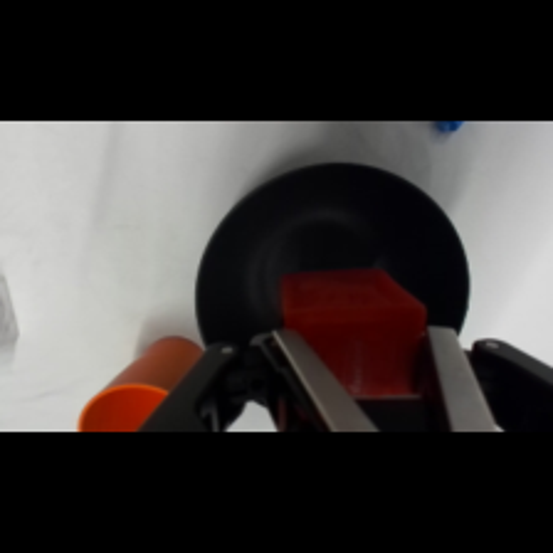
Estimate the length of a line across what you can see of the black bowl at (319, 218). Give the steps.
Actual size ~ 15.8 cm
Edges: (204, 260), (460, 243)
Apparent size = sqrt((460 - 204)**2 + (260 - 243)**2) = 257 px
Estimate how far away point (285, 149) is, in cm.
22.4
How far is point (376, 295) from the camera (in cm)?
12.9
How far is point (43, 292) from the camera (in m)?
0.249
